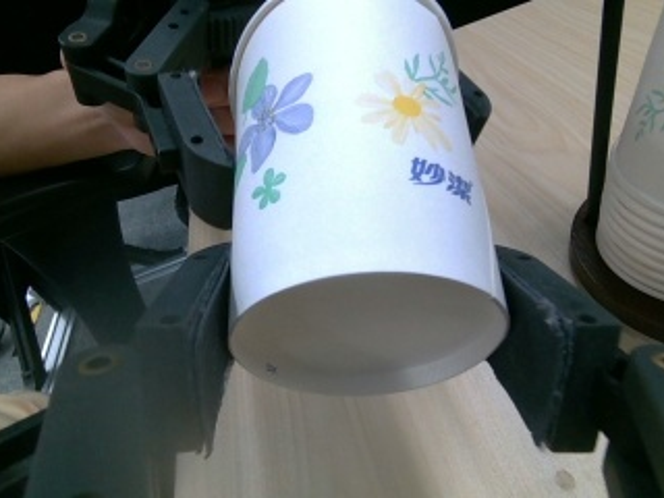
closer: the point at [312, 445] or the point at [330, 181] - The point at [330, 181].
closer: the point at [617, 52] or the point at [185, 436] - The point at [185, 436].
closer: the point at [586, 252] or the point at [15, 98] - The point at [586, 252].
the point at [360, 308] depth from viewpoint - 3 in.
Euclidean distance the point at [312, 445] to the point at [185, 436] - 5 in.
